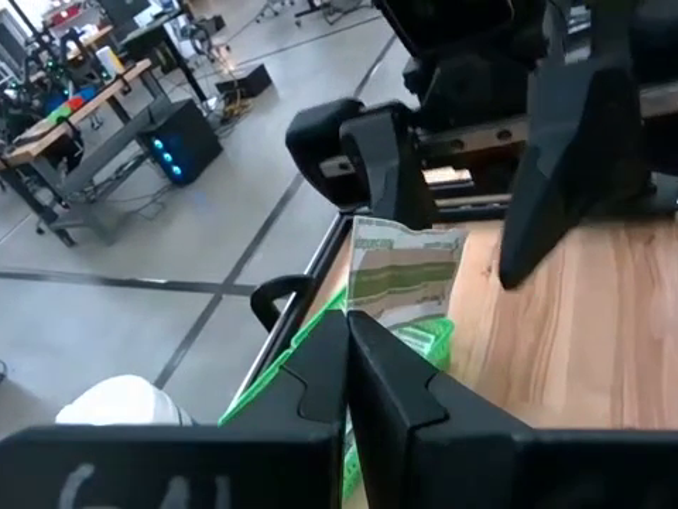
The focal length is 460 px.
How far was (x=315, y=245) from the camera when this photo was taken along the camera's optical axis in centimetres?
227.1

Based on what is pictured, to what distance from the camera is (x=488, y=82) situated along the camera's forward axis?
191 mm

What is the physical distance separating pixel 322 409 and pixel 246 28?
6.576 meters

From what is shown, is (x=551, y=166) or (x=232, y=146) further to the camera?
(x=232, y=146)

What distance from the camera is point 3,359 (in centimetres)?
266.1

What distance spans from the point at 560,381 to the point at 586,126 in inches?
13.41

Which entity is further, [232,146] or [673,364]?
[232,146]

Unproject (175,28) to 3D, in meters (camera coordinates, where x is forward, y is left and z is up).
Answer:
(4.278, 1.561, 2.156)

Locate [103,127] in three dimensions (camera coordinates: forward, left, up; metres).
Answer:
(3.633, 1.931, 1.039)

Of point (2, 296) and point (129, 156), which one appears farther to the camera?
point (129, 156)

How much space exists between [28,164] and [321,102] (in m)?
2.168

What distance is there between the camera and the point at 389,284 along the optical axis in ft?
0.455

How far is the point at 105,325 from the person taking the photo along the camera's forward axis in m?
2.492

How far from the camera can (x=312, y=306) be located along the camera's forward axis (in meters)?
0.632

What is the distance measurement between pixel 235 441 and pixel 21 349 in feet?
10.884

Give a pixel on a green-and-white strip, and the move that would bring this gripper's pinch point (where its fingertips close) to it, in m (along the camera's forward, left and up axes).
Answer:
(400, 269), offset (0.030, -0.015, 0.016)

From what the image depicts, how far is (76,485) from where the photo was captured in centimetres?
3.3

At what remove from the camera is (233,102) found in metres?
4.379
